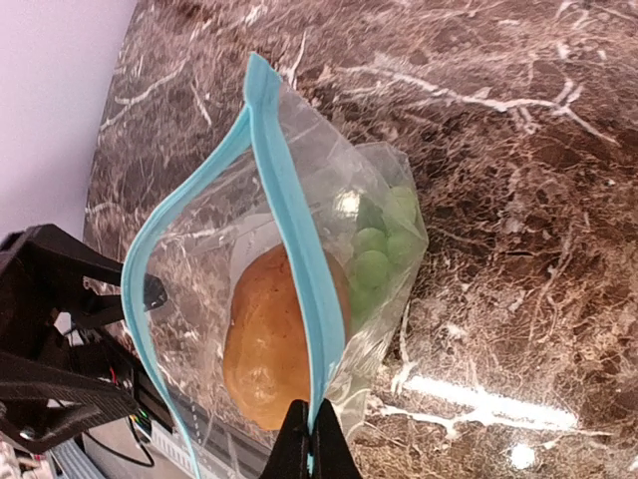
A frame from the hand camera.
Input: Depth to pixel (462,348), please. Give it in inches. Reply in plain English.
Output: Pixel (462,348) appears at a camera distance of 8.3 inches.
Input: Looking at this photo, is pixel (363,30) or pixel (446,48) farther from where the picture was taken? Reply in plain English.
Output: Of pixel (363,30) and pixel (446,48), the one farther from the camera is pixel (363,30).
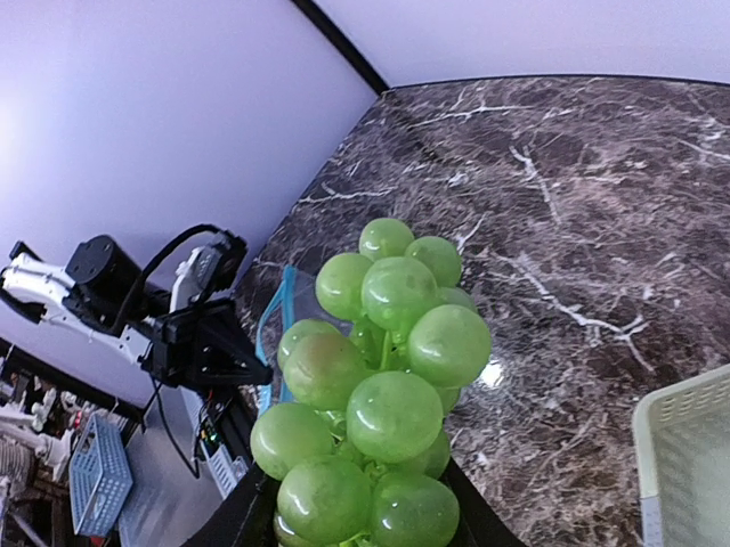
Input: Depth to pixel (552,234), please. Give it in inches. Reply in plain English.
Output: Pixel (552,234) appears at a camera distance of 15.5 inches.
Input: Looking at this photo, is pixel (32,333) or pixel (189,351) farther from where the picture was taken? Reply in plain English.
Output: Of pixel (32,333) and pixel (189,351), the one farther from the camera is pixel (32,333).
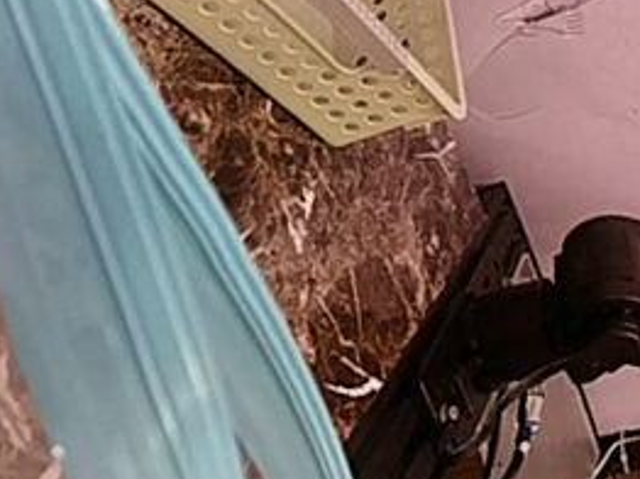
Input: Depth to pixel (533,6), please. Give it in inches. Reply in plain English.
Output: Pixel (533,6) appears at a camera distance of 26.8 inches.
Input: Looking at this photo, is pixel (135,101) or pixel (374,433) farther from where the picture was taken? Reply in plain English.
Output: Of pixel (135,101) and pixel (374,433), the one farther from the camera is pixel (374,433).
